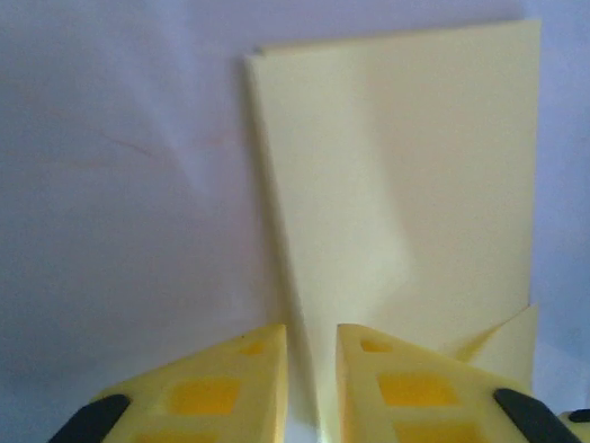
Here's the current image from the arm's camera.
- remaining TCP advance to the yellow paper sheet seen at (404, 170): 0.03 meters
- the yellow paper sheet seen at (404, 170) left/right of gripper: right
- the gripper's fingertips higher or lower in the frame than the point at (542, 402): higher
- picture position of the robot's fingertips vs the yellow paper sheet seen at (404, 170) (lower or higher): lower
